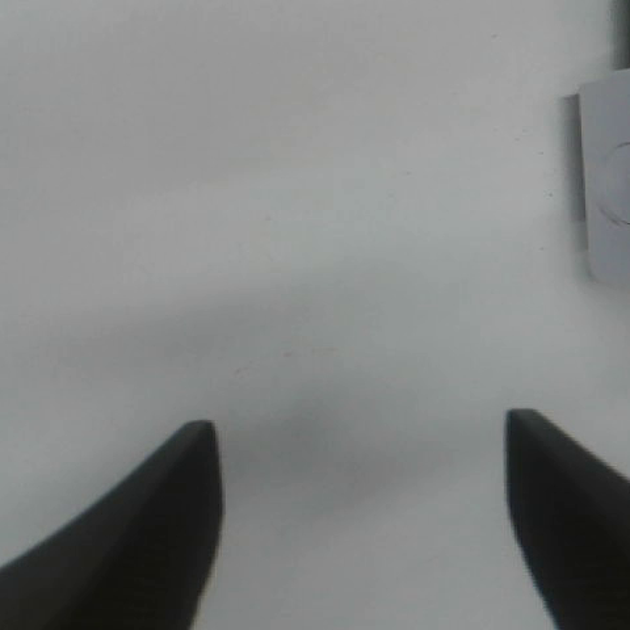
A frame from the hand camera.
- Say whether the arm needs to shift left or right to align with the button near x=628, y=184.
1. right 2. left
- 1
- How far should I advance the hand so its fingertips are level with the button near x=628, y=184?
1. 17.0 centimeters 2. 9.8 centimeters 3. 5.7 centimeters
- 1
- in my own camera frame should I move up or down so I'm pointing straight at the button near x=628, y=184
1. up 2. down
- 1
